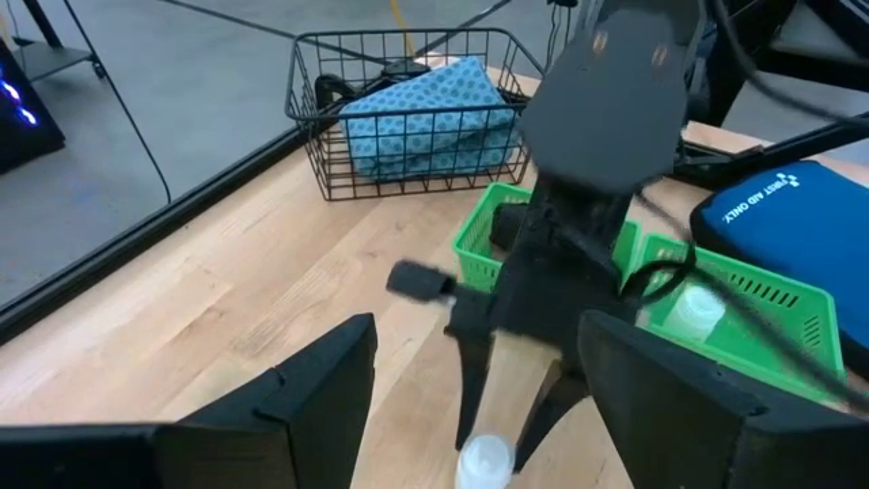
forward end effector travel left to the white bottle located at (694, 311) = 21.5 centimetres.
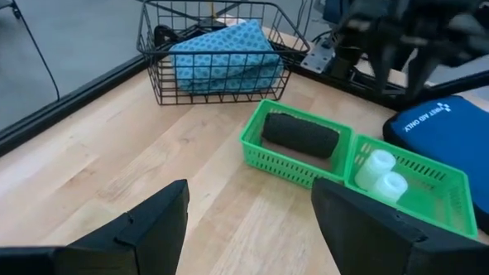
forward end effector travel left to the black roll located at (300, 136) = 27.2 centimetres.
